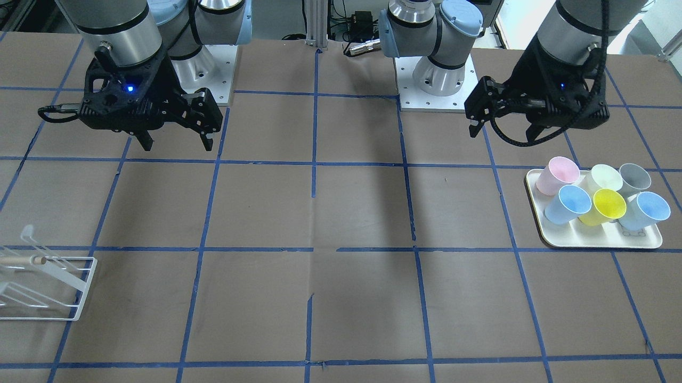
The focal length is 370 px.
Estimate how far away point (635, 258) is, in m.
0.872
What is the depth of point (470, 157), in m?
1.003
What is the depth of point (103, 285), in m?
0.794
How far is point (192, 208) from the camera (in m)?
0.894
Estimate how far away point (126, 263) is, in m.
0.819
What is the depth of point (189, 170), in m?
0.943
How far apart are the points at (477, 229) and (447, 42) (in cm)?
48.0
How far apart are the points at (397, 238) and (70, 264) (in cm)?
72.3
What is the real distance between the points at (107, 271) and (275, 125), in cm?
53.4
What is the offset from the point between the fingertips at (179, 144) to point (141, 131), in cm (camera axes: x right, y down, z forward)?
-4.3, -1.7, -2.6
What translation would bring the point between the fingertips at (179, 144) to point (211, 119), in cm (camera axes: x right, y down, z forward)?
7.1, -2.6, -6.2
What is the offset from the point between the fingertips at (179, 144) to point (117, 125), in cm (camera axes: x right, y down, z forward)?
0.3, 0.0, -16.2
